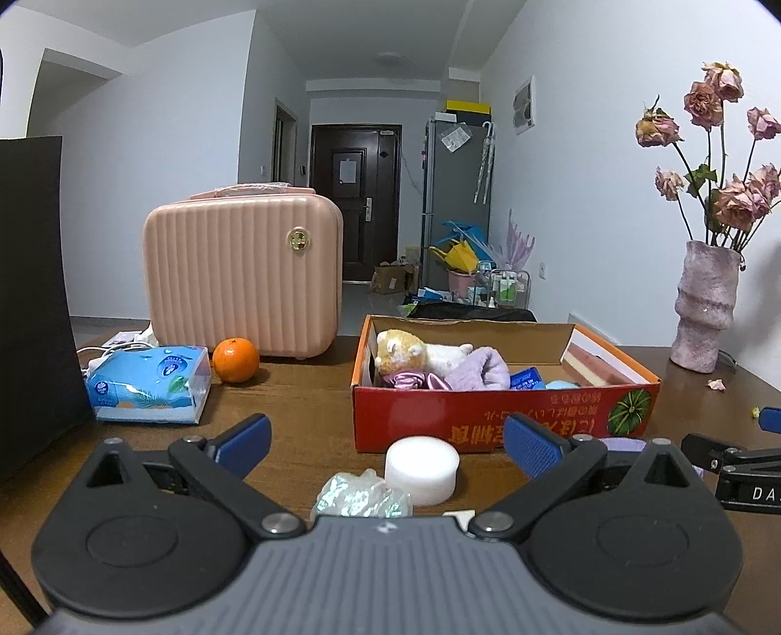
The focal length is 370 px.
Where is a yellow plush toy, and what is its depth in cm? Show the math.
Position in the image: (400, 351)
Edges: (377, 353), (425, 350)
Size in pixels = sqrt((425 - 377)^2 + (353 - 350)^2) = 48 px
True size ≈ 5.5 cm
Distance from the camera = focal length * true size / size in pixels = 370 * 5.5 / 48 = 42.4 cm
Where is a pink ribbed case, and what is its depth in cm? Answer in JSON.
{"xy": [253, 267], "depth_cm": 46.2}
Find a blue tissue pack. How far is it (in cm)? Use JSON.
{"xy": [164, 384], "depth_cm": 32.3}
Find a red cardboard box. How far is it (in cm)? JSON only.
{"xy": [614, 400], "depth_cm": 30.6}
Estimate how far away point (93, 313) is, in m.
2.659
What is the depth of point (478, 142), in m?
2.701
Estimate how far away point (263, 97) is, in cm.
256.5
